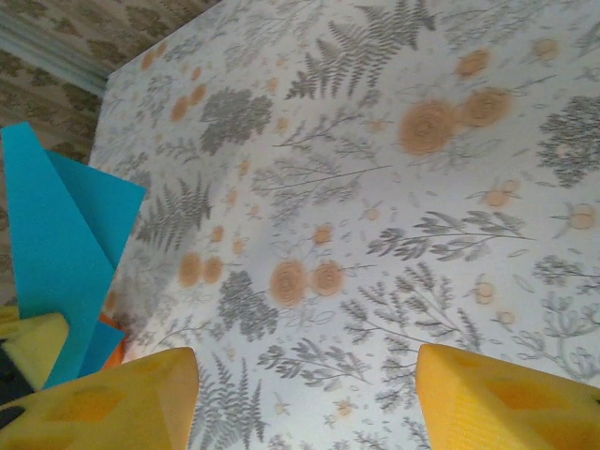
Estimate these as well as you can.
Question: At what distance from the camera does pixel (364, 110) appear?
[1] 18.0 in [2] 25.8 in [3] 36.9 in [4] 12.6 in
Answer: 4

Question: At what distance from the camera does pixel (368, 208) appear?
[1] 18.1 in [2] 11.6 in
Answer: 2

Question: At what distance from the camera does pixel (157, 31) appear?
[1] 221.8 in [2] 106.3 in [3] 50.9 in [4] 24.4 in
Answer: 4

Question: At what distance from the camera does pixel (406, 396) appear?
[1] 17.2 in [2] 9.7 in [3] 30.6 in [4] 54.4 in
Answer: 2

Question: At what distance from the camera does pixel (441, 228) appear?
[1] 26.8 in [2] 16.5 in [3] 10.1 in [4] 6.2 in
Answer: 3

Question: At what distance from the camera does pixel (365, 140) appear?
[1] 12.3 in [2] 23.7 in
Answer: 1

